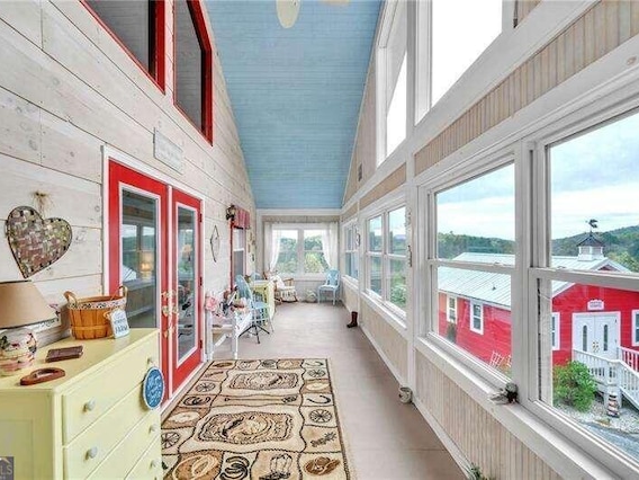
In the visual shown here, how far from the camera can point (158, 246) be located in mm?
2449

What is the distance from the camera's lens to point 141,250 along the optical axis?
88.2 inches

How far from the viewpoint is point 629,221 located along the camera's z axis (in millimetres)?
1098

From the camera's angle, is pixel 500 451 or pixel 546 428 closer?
pixel 546 428

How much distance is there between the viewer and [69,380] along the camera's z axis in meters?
0.96

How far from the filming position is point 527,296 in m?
1.49

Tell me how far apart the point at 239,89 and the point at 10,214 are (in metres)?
4.09

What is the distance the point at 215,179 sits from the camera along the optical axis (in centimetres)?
403

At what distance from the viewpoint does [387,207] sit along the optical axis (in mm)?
3760

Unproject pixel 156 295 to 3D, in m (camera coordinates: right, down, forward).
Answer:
(-1.28, 0.43, 2.42)

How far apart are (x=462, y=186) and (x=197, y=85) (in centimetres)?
321

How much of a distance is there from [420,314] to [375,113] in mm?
2813

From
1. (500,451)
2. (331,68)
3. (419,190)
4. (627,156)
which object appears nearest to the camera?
(627,156)

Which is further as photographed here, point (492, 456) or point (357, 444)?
point (357, 444)

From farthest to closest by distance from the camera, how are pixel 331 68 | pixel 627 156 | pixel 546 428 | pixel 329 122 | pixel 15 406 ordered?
pixel 329 122
pixel 331 68
pixel 546 428
pixel 627 156
pixel 15 406

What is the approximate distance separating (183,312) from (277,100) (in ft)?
11.3

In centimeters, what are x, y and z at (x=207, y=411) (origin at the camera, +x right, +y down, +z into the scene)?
(-90, 137, 249)

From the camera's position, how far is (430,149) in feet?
7.82

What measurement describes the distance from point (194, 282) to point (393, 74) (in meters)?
3.29

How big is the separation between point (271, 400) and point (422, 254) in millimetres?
1750

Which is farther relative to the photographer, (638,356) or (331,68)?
(331,68)

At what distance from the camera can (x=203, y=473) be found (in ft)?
6.03

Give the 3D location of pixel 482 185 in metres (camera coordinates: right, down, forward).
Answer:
(0.95, -0.32, 1.91)
